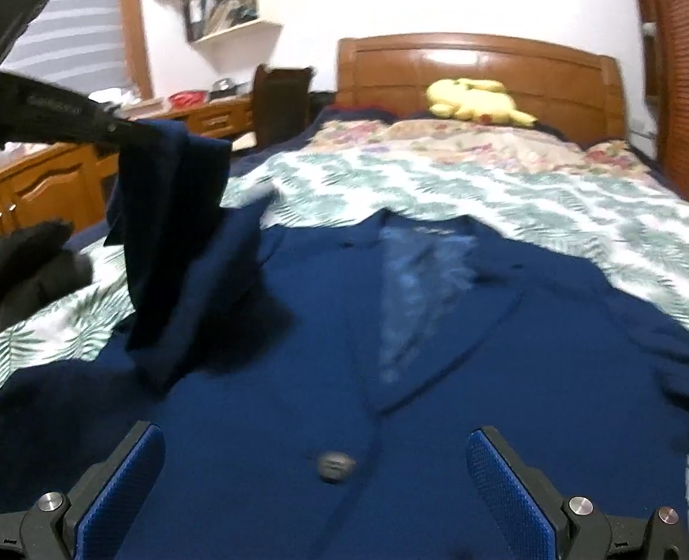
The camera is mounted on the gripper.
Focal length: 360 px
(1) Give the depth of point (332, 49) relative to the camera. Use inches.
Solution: Around 68.8 in
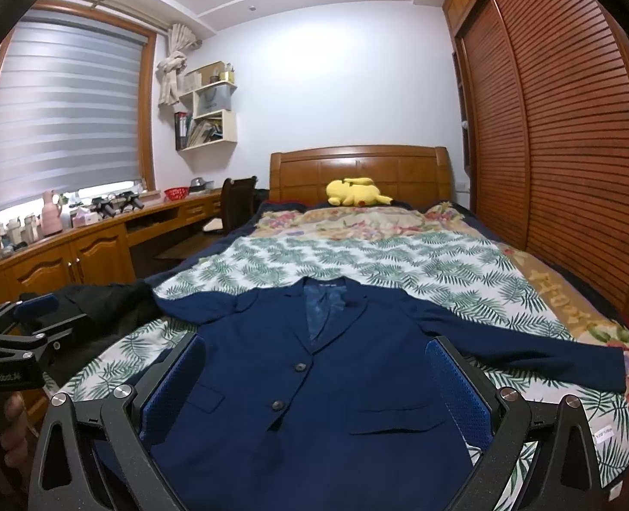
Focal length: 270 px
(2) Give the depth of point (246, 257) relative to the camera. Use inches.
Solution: Around 43.1 in
